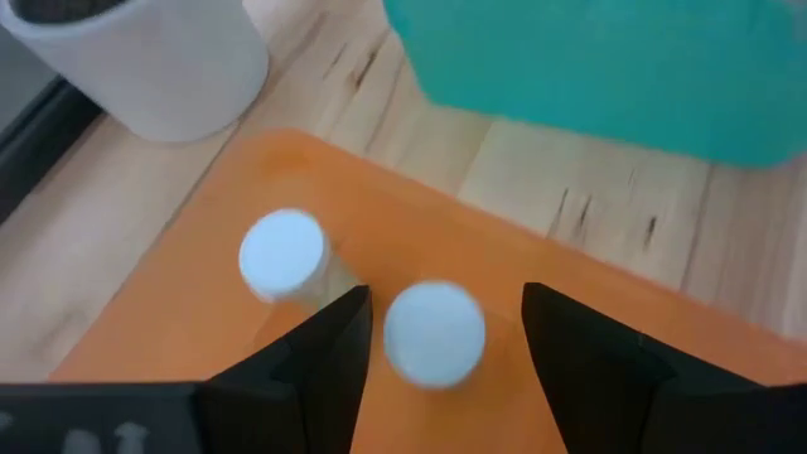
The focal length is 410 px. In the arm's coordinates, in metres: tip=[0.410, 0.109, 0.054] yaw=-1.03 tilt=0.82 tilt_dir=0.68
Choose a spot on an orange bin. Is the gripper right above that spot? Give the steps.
Orange bin: pixel (380, 208)
Spot straight below the gripper: (444, 302)
Gap right in the picture: about -0.032 m
Gap up in the picture: about 0.063 m
Picture right, in the arm's axes = (cos(yaw), sin(yaw)) = (cos(-1.03), sin(-1.03)) = (0.515, -0.857)
Picture up, in the arm's axes = (-sin(yaw), cos(yaw)) = (0.857, 0.515)
Move = gap right * picture right + gap up * picture up = -0.032 * (0.515, -0.857) + 0.063 * (0.857, 0.515) = (0.038, 0.060) m
New position = tip + move = (0.410, 0.109) + (0.038, 0.060) = (0.448, 0.169) m
Length of the move = sqrt(0.038^2 + 0.060^2) = 0.071 m
Lined up (within 0.02 m)? 0.071 >= 0.02, so no
